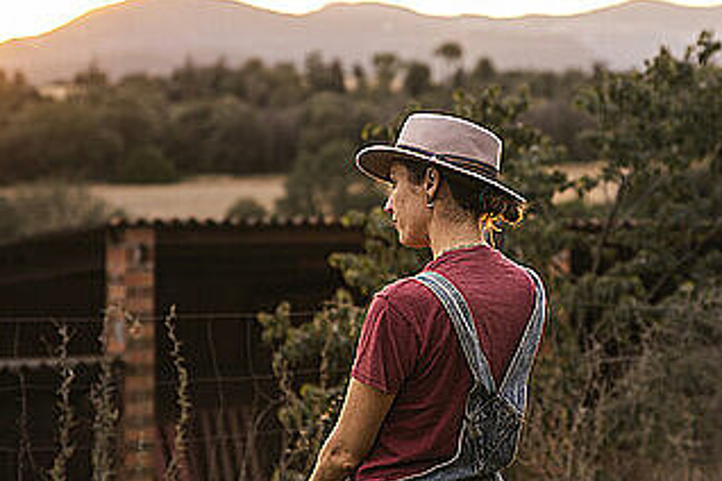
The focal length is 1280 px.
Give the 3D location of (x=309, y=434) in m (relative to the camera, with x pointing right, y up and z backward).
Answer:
(-0.24, -0.92, -6.10)

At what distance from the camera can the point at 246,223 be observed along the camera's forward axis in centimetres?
937

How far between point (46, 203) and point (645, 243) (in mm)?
47459

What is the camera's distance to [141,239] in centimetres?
910

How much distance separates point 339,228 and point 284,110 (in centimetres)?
5017

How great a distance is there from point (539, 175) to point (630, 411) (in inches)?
71.2

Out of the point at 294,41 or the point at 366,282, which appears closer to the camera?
the point at 366,282

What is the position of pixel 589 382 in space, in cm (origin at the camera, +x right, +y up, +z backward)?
(119, -74, -661)

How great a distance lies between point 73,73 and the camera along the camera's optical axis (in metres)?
65.8

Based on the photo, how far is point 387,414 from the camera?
2.57 metres

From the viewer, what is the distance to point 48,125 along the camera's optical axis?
194ft

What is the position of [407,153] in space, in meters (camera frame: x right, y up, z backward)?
(0.10, 0.18, -2.70)

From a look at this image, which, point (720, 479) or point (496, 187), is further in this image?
point (720, 479)

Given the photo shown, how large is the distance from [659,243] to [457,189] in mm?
6699

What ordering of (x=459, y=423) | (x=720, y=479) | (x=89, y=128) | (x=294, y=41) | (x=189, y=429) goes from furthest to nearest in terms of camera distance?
(x=294, y=41), (x=89, y=128), (x=189, y=429), (x=720, y=479), (x=459, y=423)

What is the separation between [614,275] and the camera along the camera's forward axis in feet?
29.3

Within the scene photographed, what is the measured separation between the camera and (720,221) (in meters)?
9.17

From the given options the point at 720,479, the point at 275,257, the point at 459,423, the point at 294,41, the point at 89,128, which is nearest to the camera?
the point at 459,423

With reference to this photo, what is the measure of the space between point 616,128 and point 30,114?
54038mm

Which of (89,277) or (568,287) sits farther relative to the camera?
(89,277)

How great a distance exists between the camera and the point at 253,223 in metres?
9.39

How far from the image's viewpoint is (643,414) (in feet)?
22.9

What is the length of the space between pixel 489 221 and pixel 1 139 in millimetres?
58384
